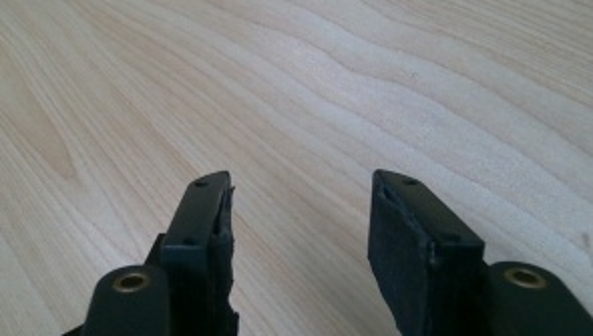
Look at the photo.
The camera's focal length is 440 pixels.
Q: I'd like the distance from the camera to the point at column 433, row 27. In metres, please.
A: 0.172m
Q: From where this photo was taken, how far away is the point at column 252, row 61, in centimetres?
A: 18.3cm
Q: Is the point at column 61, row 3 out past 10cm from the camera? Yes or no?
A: yes
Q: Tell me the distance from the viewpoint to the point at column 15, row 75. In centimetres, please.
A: 21.0cm
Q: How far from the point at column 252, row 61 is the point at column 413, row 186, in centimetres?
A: 11.2cm
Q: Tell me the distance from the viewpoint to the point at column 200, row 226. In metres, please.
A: 0.077m
